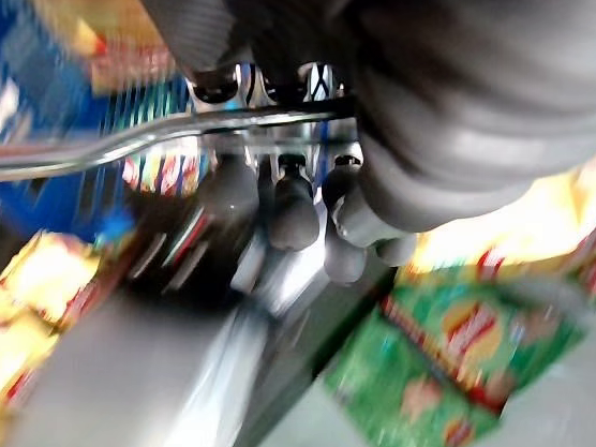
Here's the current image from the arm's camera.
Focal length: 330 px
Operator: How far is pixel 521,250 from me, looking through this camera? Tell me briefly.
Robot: 33.2 centimetres.
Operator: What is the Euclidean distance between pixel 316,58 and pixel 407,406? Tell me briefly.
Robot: It comes to 45.9 centimetres.
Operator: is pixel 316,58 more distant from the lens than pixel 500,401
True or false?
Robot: false
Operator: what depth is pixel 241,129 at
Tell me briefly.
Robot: Looks like 10.4 centimetres.
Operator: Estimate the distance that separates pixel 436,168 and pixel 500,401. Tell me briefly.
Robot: Close to 47.4 centimetres.
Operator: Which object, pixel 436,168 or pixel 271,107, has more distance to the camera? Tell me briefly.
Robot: My answer is pixel 271,107.
